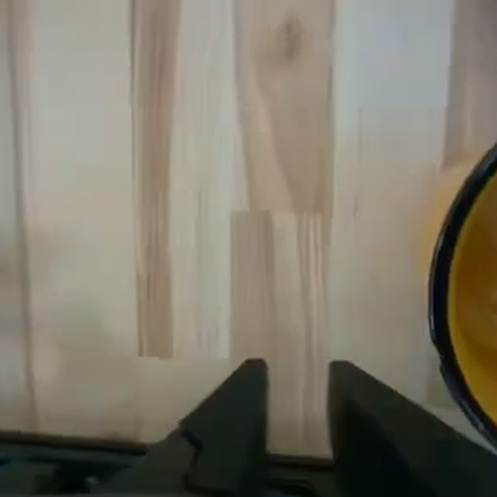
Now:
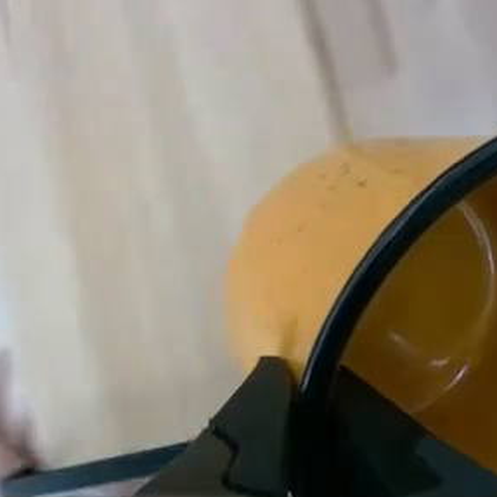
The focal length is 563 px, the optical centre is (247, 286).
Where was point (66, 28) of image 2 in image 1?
out of view
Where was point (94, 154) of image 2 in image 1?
out of view
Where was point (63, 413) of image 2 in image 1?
out of view
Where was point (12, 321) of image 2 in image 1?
out of view
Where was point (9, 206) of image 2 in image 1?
out of view
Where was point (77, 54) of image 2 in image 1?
out of view
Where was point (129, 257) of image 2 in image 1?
out of view
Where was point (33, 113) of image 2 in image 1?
out of view
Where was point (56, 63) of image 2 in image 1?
out of view
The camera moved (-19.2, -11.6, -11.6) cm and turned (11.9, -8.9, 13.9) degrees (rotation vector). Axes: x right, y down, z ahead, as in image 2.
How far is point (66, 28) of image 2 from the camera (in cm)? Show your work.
In image 1: out of view, so can't triangulate
Depth by eye: about 44.0 cm
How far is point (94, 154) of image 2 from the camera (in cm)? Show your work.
In image 1: out of view, so can't triangulate
Depth by eye: about 44.0 cm
